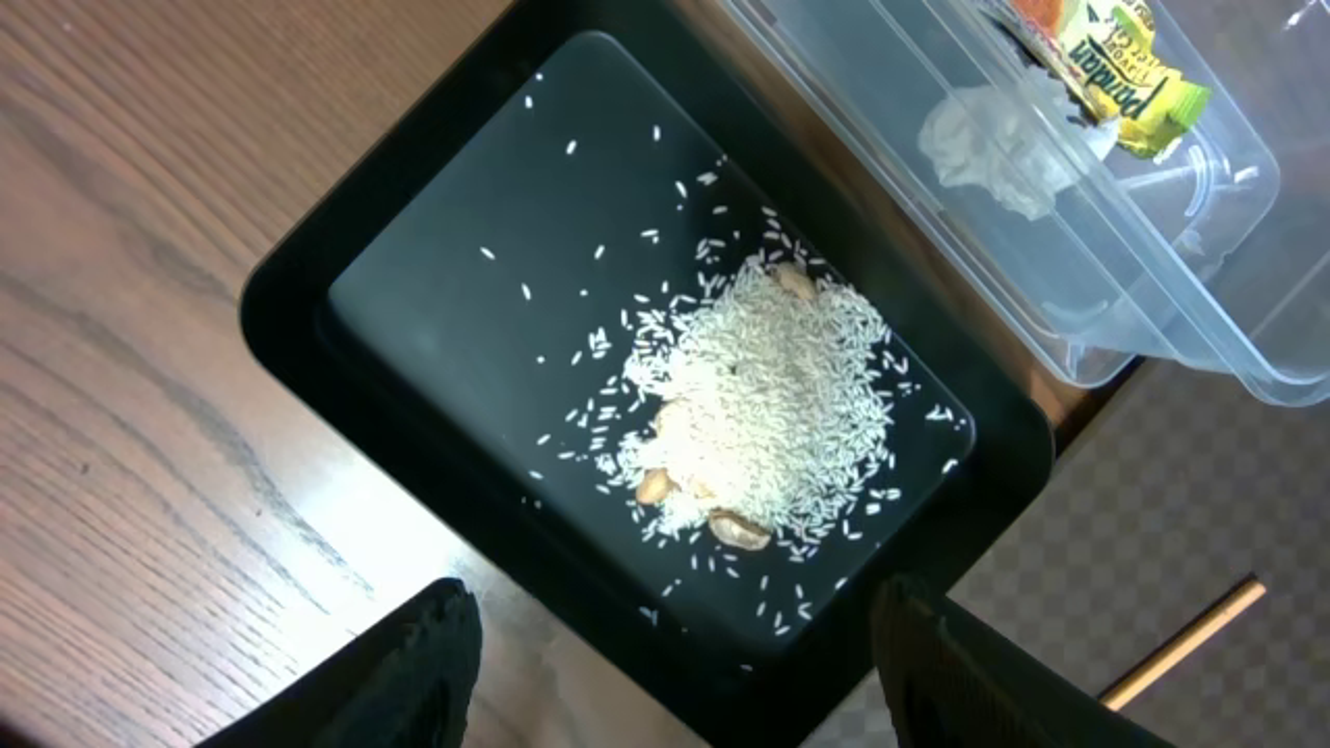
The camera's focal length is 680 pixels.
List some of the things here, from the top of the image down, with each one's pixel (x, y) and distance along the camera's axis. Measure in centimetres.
yellow candy wrapper: [1102, 48], 27.1 cm
crumpled white tissue: [983, 138], 23.7 cm
clear plastic container: [1212, 254], 30.8 cm
black tray: [464, 285], 27.2 cm
white rice pile: [776, 418], 29.2 cm
gray woven mat: [1187, 485], 32.1 cm
brown peanut: [655, 485], 29.0 cm
wooden stick: [1247, 593], 33.1 cm

